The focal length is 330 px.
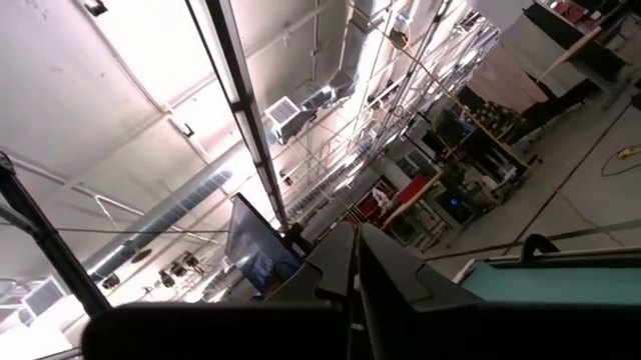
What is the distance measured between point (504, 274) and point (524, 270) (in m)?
0.06

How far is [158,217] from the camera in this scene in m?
2.50

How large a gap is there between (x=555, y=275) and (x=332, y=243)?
2.019ft

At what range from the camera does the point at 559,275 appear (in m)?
0.53

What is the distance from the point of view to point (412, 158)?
4.33m

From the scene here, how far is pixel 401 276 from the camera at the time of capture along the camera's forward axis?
0.223ft

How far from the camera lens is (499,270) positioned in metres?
0.73

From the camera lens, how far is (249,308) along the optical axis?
3.4 centimetres

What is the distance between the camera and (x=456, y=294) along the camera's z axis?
0.199 ft

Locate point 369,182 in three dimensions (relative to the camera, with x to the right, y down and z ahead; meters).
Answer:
(0.619, 0.009, 4.435)

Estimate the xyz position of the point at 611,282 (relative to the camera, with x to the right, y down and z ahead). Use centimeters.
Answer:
(38.4, 13.5, 42.8)

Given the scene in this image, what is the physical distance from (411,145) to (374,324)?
4.48 metres

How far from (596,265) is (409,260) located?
568 millimetres

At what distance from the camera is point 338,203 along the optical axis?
4458mm

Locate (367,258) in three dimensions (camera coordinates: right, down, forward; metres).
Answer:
(0.011, 0.020, 0.085)

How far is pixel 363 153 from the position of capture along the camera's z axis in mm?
4464
